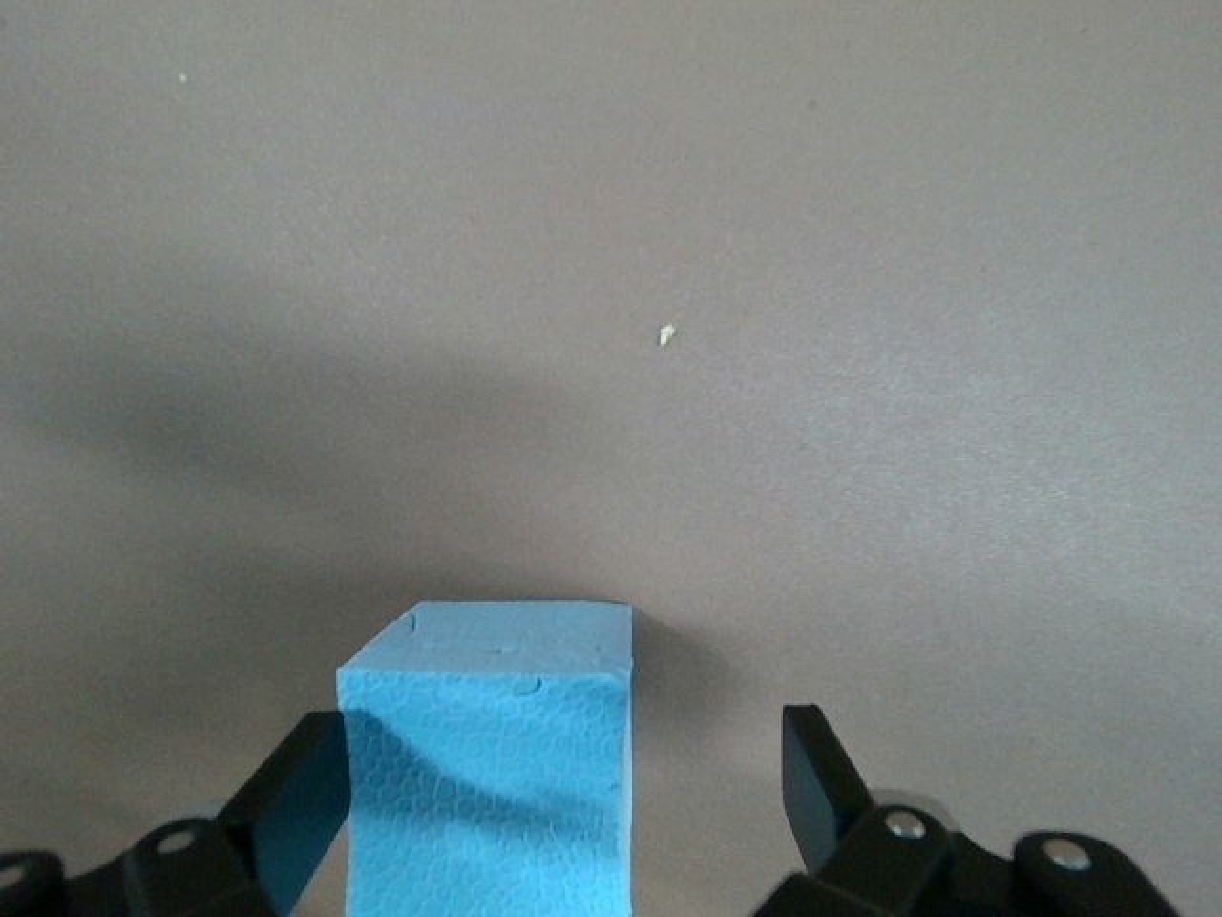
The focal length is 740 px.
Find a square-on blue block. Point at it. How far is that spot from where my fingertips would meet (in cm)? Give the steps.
Where the fingertips would meet: at (566, 730), depth ≈ 16.4 cm
Square-on blue block: at (485, 707), depth ≈ 14.5 cm
Ahead = object depth − fingertip depth = 14.5 − 16.4 = -1.9 cm
Right of the fingertips ≈ -1.5 cm
Down from the fingertips ≈ -1.1 cm
Straight-line distance = √(ahead² + right² + down²) = √((-1.9)² + (-1.5)² + (-1.1)²) = 2.7 cm
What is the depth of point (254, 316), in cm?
20.1
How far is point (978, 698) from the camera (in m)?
0.20
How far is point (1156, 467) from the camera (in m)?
0.20
